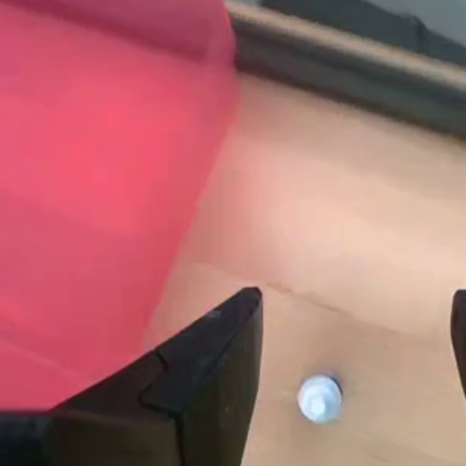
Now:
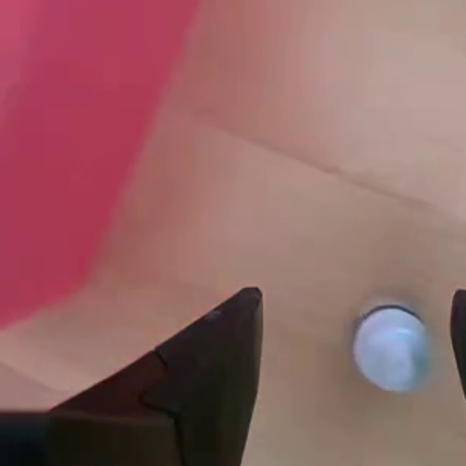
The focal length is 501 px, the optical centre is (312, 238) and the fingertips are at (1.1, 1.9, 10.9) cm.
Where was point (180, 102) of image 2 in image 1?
[189, 253]
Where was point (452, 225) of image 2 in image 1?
[363, 323]
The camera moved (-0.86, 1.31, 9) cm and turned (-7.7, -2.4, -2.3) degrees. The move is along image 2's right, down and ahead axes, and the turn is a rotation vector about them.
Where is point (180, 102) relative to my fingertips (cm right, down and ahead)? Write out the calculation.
Match in image 1: (189, 253)
Lens distortion: small
With the camera's turn undone = (189, 253) rotated by (7.7, 2.4, 2.3) degrees = (211, 181)
Parallax in y = 181 - 102 = 79 px
Pixels from centre = 181 - 238 = -57 px
Depth = (focal length * move down - pixels from centre * move ahead) / parallax = (501 * 1.31 - (-57) * 9) / 79 = (656.31 - (-513)) / 79 = 1169.31 / 79 = 14.8 cm
Right of the camera = (x - centre x) * depth / focal length = (180 - 312) * 14.8 / 501 = -3.9 cm
Down from the camera = (y - centre y) * depth / focal length = (102 - 238) * 14.8 / 501 = -4.0 cm
Offset = (right, down, depth) - fingertips = (-3.9, -4.0, 14.8) - (1.1, 1.9, 10.9) = (-5.0, -5.9, 3.9) cm
Would closing now pinch that exact spot? no
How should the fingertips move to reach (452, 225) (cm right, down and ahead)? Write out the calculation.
Match in image 1: (363, 323)
Lens distortion: small
With the camera's turn undone = (363, 323) rotated by (7.7, 2.4, 2.3) degrees = (381, 258)
Parallax in x = 381 - 452 = -71 px
Pixels from centre = 381 - 312 = 69 px
Depth = (focal length * move right - pixels from centre * move ahead) / parallax = (501 * (-0.86) - 69 * 9) / (-71) = (-430.86 - 621) / (-71) = -1051.86 / (-71) = 14.8 cm
Right of the camera = (x - centre x) * depth / focal length = (452 - 312) * 14.8 / 501 = 4.1 cm
Down from the camera = (y - centre y) * depth / focal length = (225 - 238) * 14.8 / 501 = -0.4 cm
Offset = (right, down, depth) - fingertips = (4.1, -0.4, 14.8) - (1.1, 1.9, 10.9) = (3.0, -2.3, 3.9) cm
Would closing now pinch that exact spot? no
